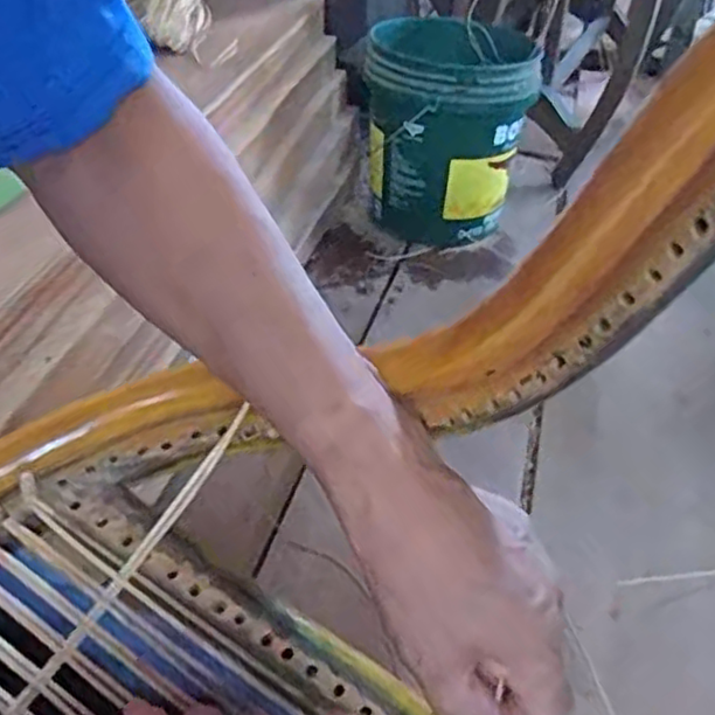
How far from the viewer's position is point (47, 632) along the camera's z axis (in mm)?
327

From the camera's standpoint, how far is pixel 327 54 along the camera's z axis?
142.1 cm

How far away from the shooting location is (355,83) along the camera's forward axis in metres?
1.455

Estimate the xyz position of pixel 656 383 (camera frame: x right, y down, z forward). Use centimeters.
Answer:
(42.7, 3.7, 106.2)

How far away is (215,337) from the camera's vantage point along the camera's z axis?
1.040ft

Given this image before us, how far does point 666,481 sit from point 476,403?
72.0 cm

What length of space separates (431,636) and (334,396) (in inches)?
3.90

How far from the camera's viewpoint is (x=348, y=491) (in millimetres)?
295

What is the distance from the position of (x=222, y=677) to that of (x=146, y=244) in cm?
18.8

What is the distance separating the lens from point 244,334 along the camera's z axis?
314 mm

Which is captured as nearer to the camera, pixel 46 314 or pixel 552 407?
pixel 46 314

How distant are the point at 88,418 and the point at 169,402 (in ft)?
0.133

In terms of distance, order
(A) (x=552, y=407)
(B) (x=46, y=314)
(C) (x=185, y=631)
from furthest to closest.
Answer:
1. (A) (x=552, y=407)
2. (B) (x=46, y=314)
3. (C) (x=185, y=631)

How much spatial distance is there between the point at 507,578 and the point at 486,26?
4.046 ft

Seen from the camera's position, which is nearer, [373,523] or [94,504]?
[373,523]

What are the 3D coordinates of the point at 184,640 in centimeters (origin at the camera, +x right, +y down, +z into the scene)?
(-7.5, 12.3, 33.5)

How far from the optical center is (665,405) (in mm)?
1034

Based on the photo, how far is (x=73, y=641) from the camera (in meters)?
0.327

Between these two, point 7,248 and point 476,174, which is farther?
point 476,174

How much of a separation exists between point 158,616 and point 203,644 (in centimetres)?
2.4

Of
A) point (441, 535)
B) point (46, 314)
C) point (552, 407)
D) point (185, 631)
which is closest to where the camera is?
point (441, 535)

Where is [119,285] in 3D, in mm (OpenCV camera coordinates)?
(-106, -32, 337)

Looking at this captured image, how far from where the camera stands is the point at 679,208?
0.753 ft
